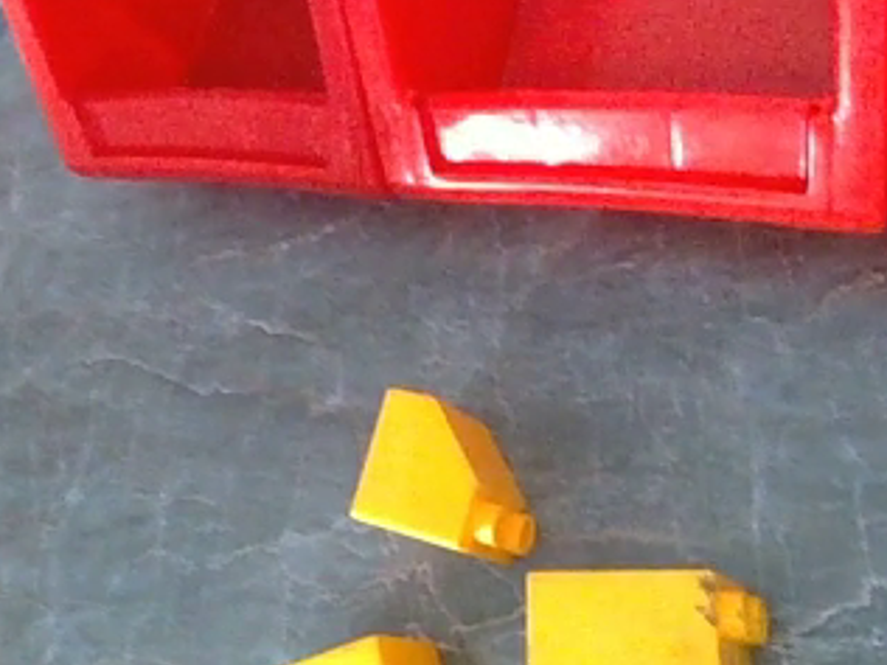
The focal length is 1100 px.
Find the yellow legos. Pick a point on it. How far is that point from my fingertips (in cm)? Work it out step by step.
Where the fingertips would meet: at (372, 625), depth ~ 9.3 cm
Yellow legos: at (638, 652), depth ~ 21.3 cm
Ahead = object depth - fingertip depth = 21.3 - 9.3 = 12.0 cm
Right of the fingertips ~ 5.3 cm
Down from the fingertips ~ 5.1 cm
Total distance = sqrt(ahead**2 + right**2 + down**2) = sqrt(12.0**2 + 5.3**2 + 5.1**2) = 14.1 cm
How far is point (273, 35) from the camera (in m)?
0.365
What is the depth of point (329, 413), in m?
0.305
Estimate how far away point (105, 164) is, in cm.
33.8
